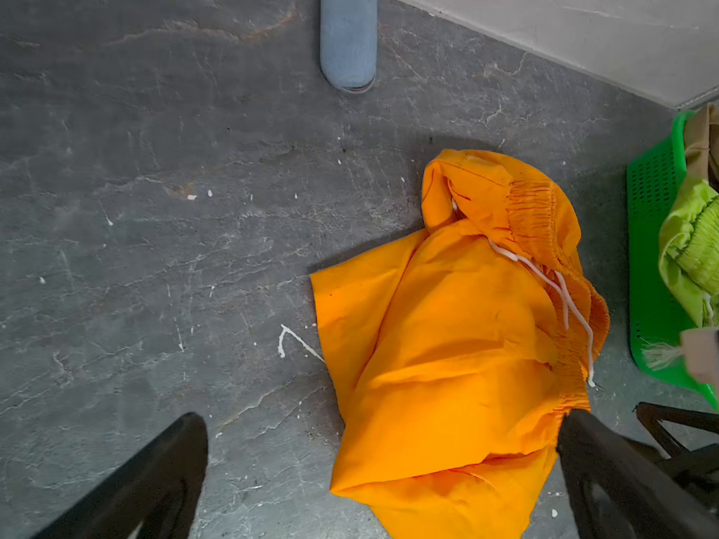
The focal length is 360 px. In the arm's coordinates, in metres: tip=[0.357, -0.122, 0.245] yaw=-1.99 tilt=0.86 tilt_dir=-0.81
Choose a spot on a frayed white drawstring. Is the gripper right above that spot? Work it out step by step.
Frayed white drawstring: at (517, 257)
Going straight down, the gripper lands at: (267, 383)
Gap right in the image ≈ 0.226 m
Gap up in the image ≈ 0.106 m
Image right, in the arm's axes = (cos(yaw), sin(yaw)) = (cos(-1.99), sin(-1.99)) = (-0.407, -0.913)
Image up, in the arm's axes = (-sin(yaw), cos(yaw)) = (0.913, -0.407)
Move = gap right × image right + gap up × image up = 0.226 × (-0.407, -0.913) + 0.106 × (0.913, -0.407) = (0.005, -0.249) m
New position = tip + move = (0.357, -0.122) + (0.005, -0.249) = (0.362, -0.371) m
Length of the move = √(0.005² + (-0.249)²) = 0.249 m
Lined up (within 0.02 m)? 0.249 ≥ 0.02, so no
